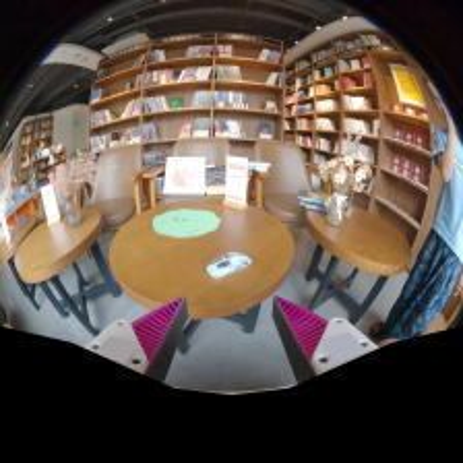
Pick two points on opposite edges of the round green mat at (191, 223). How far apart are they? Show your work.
True size ≈ 23.9 cm
Edges: (153, 223), (218, 223)
Size in pixels = 218 - 153 = 65 px
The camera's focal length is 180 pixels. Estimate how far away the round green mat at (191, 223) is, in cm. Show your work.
Distance from the camera = focal length * true size / size in pixels = 180 * 23.9 / 65 = 66.2 cm
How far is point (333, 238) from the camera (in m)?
0.583
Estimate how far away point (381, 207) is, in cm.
159.1
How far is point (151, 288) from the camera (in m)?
0.360
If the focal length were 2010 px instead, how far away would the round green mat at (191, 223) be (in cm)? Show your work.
Distance from the camera = focal length * true size / size in pixels = 2010 * 23.9 / 65 = 739.1 cm
